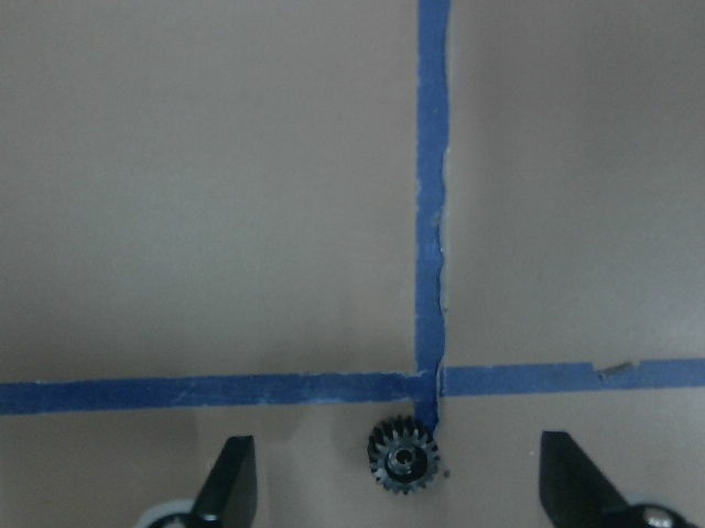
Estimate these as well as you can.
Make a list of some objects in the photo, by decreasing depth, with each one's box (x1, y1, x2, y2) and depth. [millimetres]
blue tape: [442, 359, 705, 396], 180 mm
black gear: [368, 416, 440, 495], 178 mm
blue tape: [0, 373, 430, 415], 166 mm
blue tape: [415, 0, 449, 428], 153 mm

